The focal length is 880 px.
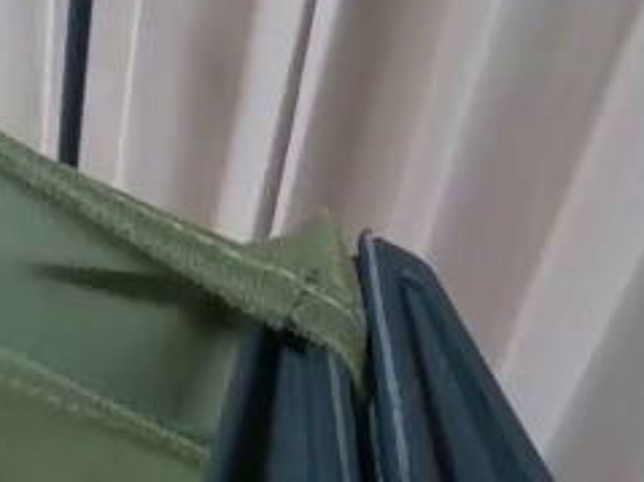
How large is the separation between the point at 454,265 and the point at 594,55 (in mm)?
247

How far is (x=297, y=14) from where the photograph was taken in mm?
854

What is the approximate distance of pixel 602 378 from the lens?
81.2 cm

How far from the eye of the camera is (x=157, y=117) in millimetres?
939

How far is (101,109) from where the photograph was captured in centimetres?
103.8

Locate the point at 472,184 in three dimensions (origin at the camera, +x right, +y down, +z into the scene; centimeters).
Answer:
(13.4, -4.9, 79.5)

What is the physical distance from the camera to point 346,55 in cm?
77.7

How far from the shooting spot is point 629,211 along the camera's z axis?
743 millimetres

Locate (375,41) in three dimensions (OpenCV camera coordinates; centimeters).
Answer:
(4.6, -17.0, 76.8)

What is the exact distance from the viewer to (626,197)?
2.428 ft

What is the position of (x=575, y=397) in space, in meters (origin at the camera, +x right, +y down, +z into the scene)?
(0.240, 0.150, 0.833)

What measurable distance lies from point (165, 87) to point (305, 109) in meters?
0.158

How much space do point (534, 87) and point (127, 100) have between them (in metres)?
0.469

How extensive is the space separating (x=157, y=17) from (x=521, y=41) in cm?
37.0

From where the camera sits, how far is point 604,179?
73.6cm

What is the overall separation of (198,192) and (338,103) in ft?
0.688

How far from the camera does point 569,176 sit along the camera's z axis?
73.1cm
